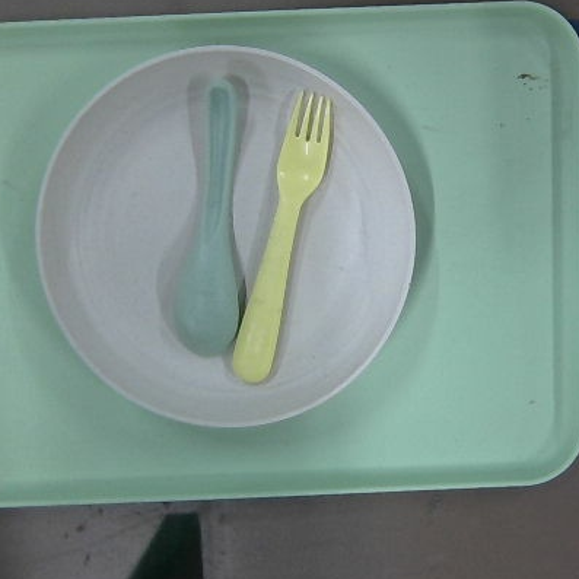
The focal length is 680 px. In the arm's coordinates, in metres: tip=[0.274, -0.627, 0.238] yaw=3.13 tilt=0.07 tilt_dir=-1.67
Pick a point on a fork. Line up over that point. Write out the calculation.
Fork: pixel (302, 158)
Where the gripper would land: (373, 368)
Gap right in the picture ≈ -0.035 m
Gap up in the picture ≈ 0.118 m
Picture right, in the arm's axes = (cos(yaw), sin(yaw)) = (cos(3.13), sin(3.13)) = (-1.000, 0.012)
Picture up, in the arm's axes = (-sin(yaw), cos(yaw)) = (-0.012, -1.000)
Move = gap right × picture right + gap up × picture up = -0.035 × (-1.000, 0.012) + 0.118 × (-0.012, -1.000) = (0.034, -0.118) m
Target = tip + move = (0.274, -0.627) + (0.034, -0.118) = (0.308, -0.745) m
Length of the move = √(0.034² + (-0.118)²) = 0.123 m
Lined up before the move (within 0.02 m)? 0.123 ≥ 0.02, so no
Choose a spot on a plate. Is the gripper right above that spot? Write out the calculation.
Plate: pixel (118, 201)
Where the gripper would land: (373, 368)
Gap right in the picture ≈ -0.136 m
Gap up in the picture ≈ 0.096 m
Picture right, in the arm's axes = (cos(yaw), sin(yaw)) = (cos(3.13), sin(3.13)) = (-1.000, 0.012)
Picture up, in the arm's axes = (-sin(yaw), cos(yaw)) = (-0.012, -1.000)
Move = gap right × picture right + gap up × picture up = -0.136 × (-1.000, 0.012) + 0.096 × (-0.012, -1.000) = (0.135, -0.098) m
Target = tip + move = (0.274, -0.627) + (0.135, -0.098) = (0.409, -0.725) m
Length of the move = √(0.135² + (-0.098)²) = 0.167 m
Lined up (within 0.02 m)? 0.167 ≥ 0.02, so no
